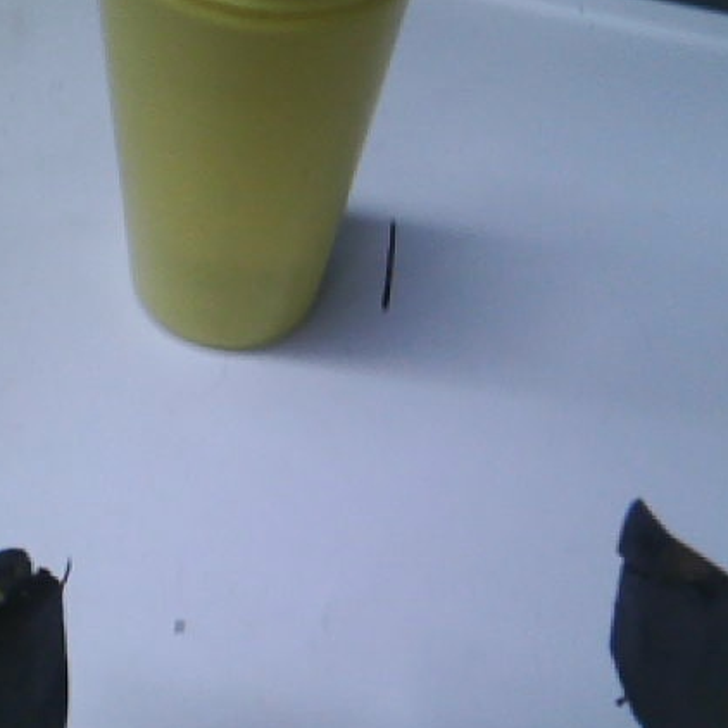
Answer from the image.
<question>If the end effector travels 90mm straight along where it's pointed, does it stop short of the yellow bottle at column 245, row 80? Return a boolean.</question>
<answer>False</answer>
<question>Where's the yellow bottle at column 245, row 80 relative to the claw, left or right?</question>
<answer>Left</answer>
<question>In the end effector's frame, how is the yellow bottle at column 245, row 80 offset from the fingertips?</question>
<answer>16mm to the left / 66mm up / 68mm forward</answer>
